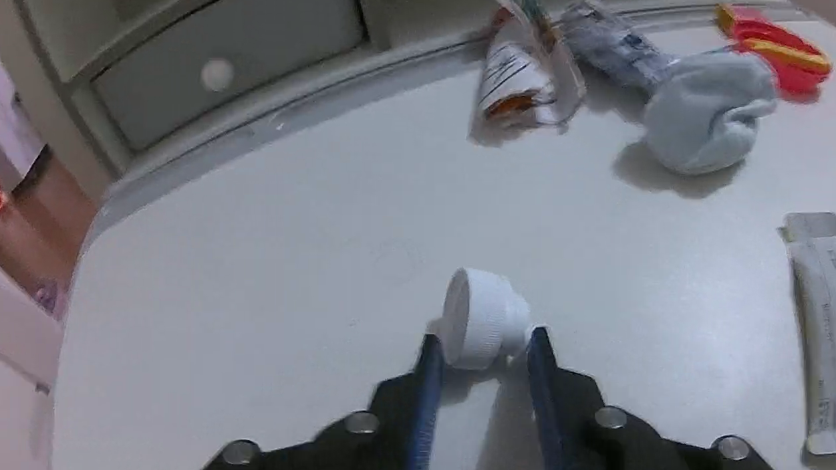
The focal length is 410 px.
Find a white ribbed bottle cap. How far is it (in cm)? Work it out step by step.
Pixel: (483, 317)
Edge pixels: (477, 369), (495, 275)
Size in the image = sqrt((495 - 477)^2 + (369 - 275)^2) = 96 px
True size: about 2.8 cm
Distance = focal length * true size / size in the image = 410 * 2.8 / 96 = 12.0 cm
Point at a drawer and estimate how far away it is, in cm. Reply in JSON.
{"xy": [298, 17], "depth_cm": 24.1}
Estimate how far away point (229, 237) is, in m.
0.179
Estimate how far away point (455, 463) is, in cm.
10.9
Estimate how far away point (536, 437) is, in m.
0.112
